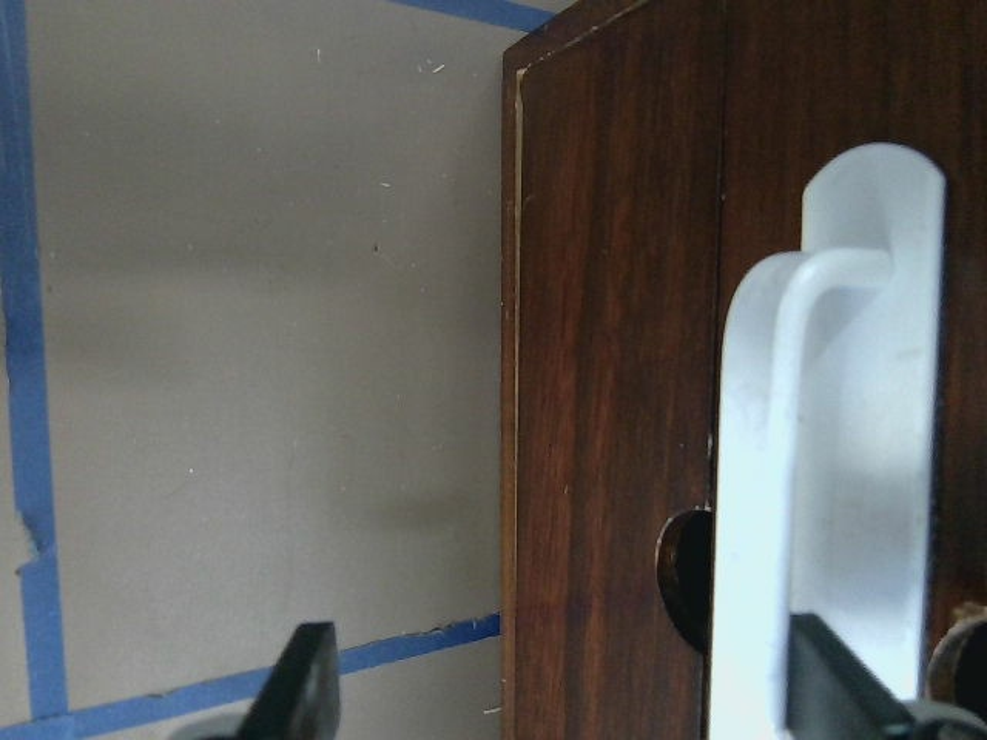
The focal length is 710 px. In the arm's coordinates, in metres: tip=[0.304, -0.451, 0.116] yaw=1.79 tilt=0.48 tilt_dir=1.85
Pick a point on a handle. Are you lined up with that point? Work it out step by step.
Handle: pixel (827, 378)
Going straight down, the gripper lands at: (380, 511)
Gap right in the image ~ 0.043 m
Gap up in the image ~ 0.057 m
Image right, in the arm's axes = (cos(yaw), sin(yaw)) = (cos(1.79), sin(1.79)) = (-0.217, 0.976)
Image up, in the arm's axes = (-sin(yaw), cos(yaw)) = (-0.976, -0.217)
Move = gap right * image right + gap up * image up = 0.043 * (-0.217, 0.976) + 0.057 * (-0.976, -0.217) = (-0.065, 0.030) m
New position = tip + move = (0.304, -0.451) + (-0.065, 0.030) = (0.239, -0.421) m
Distance to move = sqrt((-0.065)**2 + 0.030**2) = 0.072 m
Lined up (within 0.02 m)? 0.072 >= 0.02, so no
